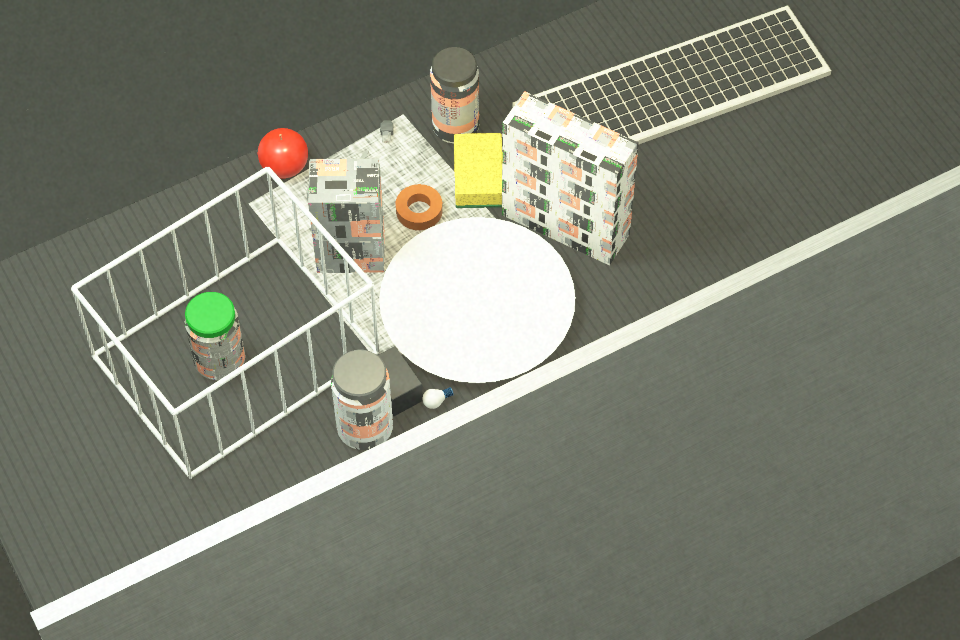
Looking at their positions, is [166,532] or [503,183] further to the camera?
[503,183]

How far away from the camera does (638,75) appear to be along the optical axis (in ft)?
9.90

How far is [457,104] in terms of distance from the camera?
2.89 m

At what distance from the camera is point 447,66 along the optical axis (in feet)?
9.41

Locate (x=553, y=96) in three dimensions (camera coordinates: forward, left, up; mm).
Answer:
(2997, -103, 312)

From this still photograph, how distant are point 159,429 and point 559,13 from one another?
4.843ft

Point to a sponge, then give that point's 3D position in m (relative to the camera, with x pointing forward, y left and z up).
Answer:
(478, 170), at (2.907, 0.002, 0.202)

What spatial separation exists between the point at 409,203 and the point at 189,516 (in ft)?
1.77

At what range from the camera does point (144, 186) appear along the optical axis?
3.68 meters

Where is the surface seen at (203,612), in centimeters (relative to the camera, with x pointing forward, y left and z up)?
(213.1, 27.4, -29.0)

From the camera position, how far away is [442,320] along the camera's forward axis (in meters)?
2.82

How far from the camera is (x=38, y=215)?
11.963 ft

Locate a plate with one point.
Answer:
[477,300]

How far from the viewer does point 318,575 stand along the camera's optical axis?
7.211 feet

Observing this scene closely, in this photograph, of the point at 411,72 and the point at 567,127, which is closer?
the point at 567,127

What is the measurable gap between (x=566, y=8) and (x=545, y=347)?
4.110 ft

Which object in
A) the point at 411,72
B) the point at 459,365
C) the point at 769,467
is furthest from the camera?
the point at 411,72

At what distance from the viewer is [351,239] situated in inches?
110.08

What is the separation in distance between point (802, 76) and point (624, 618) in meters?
0.81
